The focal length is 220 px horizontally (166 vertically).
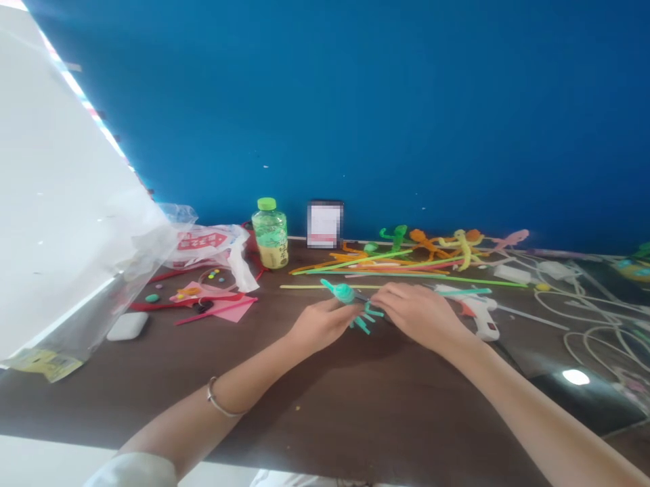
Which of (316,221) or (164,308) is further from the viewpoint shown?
(316,221)

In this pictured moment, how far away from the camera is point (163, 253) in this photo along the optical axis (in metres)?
0.41

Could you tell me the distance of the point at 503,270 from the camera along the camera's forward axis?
52.1cm

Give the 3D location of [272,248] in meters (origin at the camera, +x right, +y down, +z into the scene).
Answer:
(-0.105, 0.013, 0.419)

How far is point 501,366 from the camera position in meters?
0.24

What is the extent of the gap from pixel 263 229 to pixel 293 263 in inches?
6.52

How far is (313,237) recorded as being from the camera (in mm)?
513

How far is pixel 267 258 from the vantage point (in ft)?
1.46

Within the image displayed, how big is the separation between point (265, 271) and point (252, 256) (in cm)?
5.8

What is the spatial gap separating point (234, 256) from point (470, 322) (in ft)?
1.48

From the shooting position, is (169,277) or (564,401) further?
(169,277)

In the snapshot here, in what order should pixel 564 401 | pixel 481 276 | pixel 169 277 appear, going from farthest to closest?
1. pixel 481 276
2. pixel 169 277
3. pixel 564 401

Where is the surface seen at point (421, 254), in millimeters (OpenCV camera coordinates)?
(232, 36, 556)

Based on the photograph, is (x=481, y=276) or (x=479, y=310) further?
(x=481, y=276)

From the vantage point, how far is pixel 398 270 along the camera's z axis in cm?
49.5

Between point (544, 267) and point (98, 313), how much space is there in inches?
36.08

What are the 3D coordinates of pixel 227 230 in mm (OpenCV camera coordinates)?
(-224, -40, 474)

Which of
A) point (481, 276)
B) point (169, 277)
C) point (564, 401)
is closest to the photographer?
point (564, 401)

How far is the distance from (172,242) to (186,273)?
0.307 feet

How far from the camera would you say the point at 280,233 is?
1.290ft

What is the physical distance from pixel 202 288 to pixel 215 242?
0.420 feet

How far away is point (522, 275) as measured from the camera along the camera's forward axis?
0.51 m

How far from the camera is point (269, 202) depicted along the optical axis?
14.03 inches
